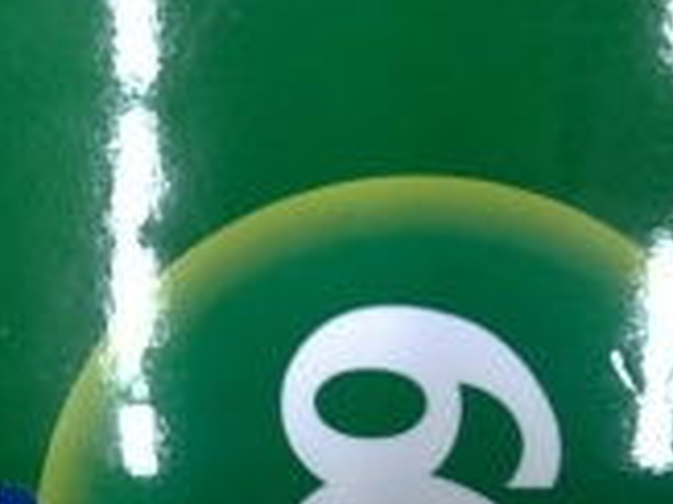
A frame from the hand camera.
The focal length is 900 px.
> Give me the range from the camera to the glossy green box at (410, 378). Answer in mm. Leave out the unit.
68
> Depth reading at the surface at (84, 460) in mm? Leave out the unit.
68
> how far between the glossy green box at (410, 378) and the surface at (328, 270)
Answer in mm. Leave out the unit.
10
> Is the surface at (63, 361) nearer than 200 millimeters to the camera or not?
Yep
> Tell me the distance between the camera and the surface at (456, 221). Answer in mm. Leave out the unit.
69
> What is the direct line distance between the surface at (249, 241) and the surface at (63, 361) in mm? Leave out the unit.
17
> How far is the surface at (249, 241) from me, looking through this camera in mm? Leave out the unit.
68
